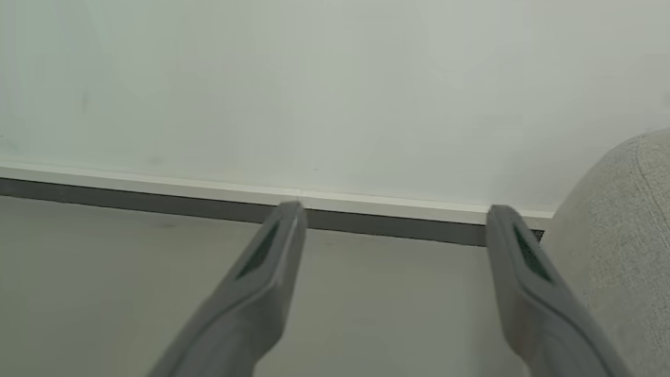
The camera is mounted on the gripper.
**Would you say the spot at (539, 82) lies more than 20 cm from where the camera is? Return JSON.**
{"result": true}

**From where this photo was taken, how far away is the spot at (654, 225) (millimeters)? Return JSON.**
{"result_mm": 228}

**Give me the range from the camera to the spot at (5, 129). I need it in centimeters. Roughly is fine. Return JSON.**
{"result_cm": 78}

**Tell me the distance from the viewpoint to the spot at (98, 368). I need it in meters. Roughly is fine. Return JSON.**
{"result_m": 0.57}

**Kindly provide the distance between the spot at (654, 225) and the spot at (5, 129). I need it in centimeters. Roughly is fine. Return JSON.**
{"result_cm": 89}

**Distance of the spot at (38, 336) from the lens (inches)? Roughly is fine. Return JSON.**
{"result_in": 24}

